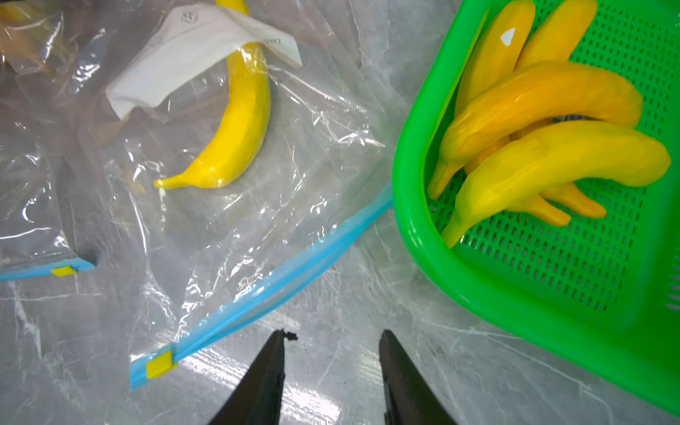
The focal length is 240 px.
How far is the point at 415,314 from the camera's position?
0.649ft

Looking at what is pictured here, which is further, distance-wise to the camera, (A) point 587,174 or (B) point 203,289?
(B) point 203,289

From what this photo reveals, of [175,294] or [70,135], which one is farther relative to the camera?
[70,135]

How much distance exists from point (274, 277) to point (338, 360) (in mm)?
81

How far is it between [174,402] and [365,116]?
277mm

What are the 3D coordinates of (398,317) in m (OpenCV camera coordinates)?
(0.055, 0.085, 0.198)

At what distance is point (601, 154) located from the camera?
0.149m

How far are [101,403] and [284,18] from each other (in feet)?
1.179

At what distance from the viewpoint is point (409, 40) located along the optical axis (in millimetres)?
240

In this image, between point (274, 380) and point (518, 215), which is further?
point (518, 215)

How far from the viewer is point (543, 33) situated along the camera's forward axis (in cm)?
19.8

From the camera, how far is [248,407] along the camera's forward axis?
6.0cm

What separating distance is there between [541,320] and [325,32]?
27.3 cm

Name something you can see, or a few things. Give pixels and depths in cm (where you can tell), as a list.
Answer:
- green basket [404, 184]: 11.7 cm
- blue zip strip [258, 298]
- clear zip-top bag [236, 220]

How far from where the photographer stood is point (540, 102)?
15.3 cm

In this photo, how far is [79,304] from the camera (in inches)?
7.93

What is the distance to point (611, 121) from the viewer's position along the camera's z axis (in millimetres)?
166

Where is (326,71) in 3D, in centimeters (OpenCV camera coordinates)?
(-0.7, -12.6, 23.5)
